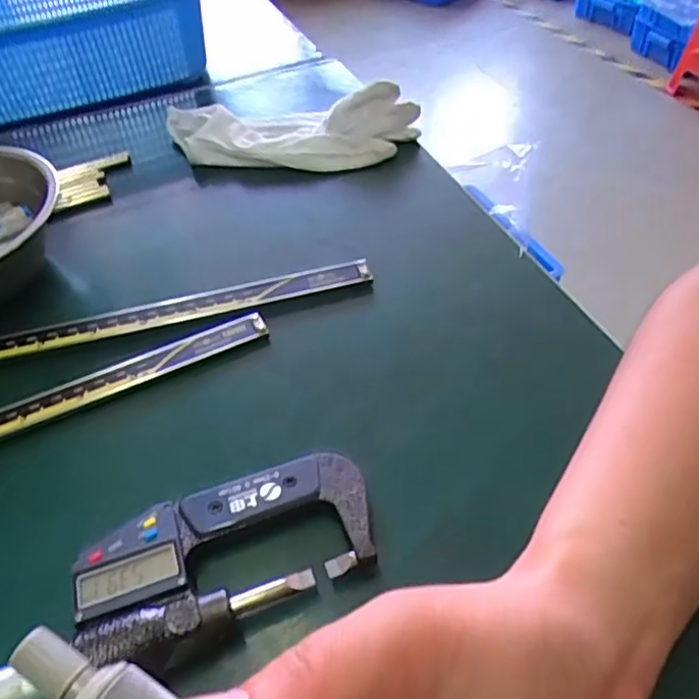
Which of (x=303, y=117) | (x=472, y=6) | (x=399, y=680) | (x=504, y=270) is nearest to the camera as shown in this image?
(x=399, y=680)

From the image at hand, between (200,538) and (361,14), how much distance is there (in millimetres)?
2270

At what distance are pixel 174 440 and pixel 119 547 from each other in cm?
6.8

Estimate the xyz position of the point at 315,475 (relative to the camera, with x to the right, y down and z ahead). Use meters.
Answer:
(-0.014, 0.050, 0.253)

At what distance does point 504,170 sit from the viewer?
39.74 inches

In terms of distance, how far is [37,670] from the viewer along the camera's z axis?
13.1 cm

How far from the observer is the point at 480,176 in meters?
1.04

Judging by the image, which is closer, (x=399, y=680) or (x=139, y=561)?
(x=399, y=680)

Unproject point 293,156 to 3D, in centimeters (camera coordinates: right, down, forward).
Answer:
(-3.6, -12.6, 41.2)

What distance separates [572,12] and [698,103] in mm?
757

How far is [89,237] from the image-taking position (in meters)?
0.41

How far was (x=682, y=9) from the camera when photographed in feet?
6.54

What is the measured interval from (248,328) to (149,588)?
13.8 centimetres

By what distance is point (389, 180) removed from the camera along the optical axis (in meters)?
0.40

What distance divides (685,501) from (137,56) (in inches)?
17.86

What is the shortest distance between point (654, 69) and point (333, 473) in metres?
2.43

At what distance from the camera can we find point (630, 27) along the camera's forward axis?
233.7 cm

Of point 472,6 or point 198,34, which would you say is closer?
point 198,34

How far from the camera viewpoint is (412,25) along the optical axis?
93.88 inches

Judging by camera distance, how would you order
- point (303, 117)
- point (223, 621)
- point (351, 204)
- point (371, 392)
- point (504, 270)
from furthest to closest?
point (303, 117) → point (351, 204) → point (504, 270) → point (371, 392) → point (223, 621)

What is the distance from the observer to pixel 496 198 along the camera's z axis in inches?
41.84

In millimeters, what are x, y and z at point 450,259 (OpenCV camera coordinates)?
(56, -50, 350)
